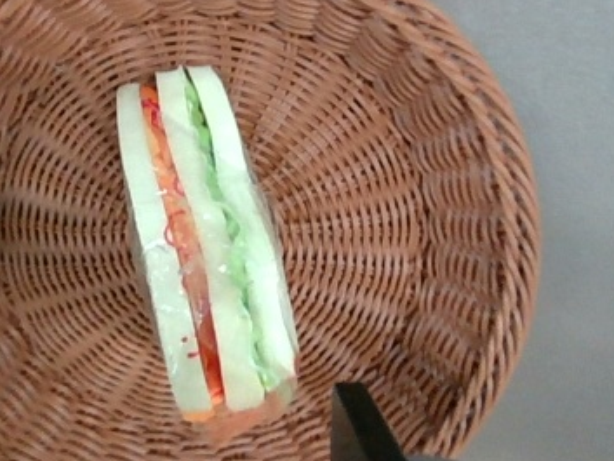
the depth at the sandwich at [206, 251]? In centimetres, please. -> around 24.7 cm
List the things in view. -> Wrapped sandwich, woven basket, grey surface, dark gripper part
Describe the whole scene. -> A long sandwich in clear wrapping lies in a round, brown woven basket. It has pale bread with an orange-red layer and a green layer between the slices. The basket sits on a plain grey surface, and a dark shape pokes in at the bottom edge.
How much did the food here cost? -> Can't tell from the photo.
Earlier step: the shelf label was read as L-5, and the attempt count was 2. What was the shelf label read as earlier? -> L-5
